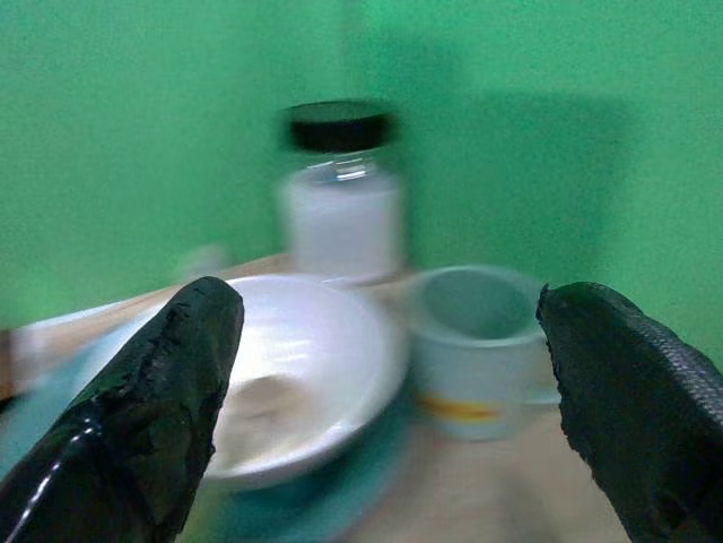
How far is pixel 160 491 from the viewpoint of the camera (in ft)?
0.214

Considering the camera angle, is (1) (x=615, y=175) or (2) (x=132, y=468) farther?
(1) (x=615, y=175)

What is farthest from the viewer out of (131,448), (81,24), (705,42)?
(81,24)

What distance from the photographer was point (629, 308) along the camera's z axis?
0.263 feet

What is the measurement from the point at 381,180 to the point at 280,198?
120 mm

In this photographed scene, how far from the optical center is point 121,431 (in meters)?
0.060

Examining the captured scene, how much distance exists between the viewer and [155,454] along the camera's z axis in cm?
6.4

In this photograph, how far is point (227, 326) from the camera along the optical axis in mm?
90

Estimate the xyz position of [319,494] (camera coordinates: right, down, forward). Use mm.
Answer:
(-20, 107, 213)

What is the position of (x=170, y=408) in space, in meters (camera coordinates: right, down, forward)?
(-0.028, 0.021, 0.066)

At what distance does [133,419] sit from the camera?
0.200 feet

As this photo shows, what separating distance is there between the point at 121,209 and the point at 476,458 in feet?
1.148

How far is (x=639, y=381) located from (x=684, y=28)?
22.5 cm

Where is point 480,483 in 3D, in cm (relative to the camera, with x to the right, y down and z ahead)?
(6.2, 11.4, 24.0)

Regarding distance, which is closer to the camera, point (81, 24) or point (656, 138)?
point (656, 138)

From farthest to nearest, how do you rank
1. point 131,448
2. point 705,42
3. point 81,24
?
point 81,24
point 705,42
point 131,448

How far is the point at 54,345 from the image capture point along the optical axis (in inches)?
14.45

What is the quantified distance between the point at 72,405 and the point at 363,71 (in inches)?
16.93

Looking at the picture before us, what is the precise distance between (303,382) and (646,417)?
234mm

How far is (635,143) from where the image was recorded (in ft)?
0.825

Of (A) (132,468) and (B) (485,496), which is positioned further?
(B) (485,496)

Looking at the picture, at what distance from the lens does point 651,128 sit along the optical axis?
0.794 feet

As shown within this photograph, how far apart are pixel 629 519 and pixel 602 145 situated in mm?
245
